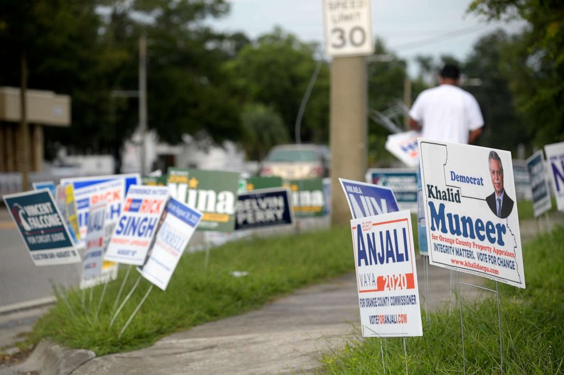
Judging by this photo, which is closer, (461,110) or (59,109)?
(461,110)

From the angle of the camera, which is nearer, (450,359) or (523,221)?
(450,359)

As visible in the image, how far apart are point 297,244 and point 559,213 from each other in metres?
6.43

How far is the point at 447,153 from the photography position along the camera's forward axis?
3873 millimetres

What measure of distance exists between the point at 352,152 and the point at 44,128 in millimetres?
29981

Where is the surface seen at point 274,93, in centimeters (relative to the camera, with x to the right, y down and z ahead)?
(-74, -905, 7881)

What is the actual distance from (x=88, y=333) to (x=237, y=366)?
1.24 metres

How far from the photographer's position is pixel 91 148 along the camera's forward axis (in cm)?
4869

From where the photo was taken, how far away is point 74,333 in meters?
5.85

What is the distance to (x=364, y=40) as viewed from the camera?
40.7 ft

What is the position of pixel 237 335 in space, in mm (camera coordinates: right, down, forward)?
(-327, 1096, 6055)

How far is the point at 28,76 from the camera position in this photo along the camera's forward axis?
3288 centimetres

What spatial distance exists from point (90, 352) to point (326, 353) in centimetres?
163

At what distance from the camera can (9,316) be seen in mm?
7574

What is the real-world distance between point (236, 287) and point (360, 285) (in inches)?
135

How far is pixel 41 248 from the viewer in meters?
6.39

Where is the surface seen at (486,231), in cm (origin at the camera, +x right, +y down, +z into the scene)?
(97, 21, 388)

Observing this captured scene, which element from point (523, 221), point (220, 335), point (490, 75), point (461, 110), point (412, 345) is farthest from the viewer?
point (490, 75)

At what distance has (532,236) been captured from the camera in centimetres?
1042

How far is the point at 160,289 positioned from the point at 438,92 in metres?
3.47

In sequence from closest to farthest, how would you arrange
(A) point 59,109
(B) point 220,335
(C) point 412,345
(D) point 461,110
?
(C) point 412,345
(B) point 220,335
(D) point 461,110
(A) point 59,109

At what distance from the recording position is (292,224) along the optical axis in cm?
1088
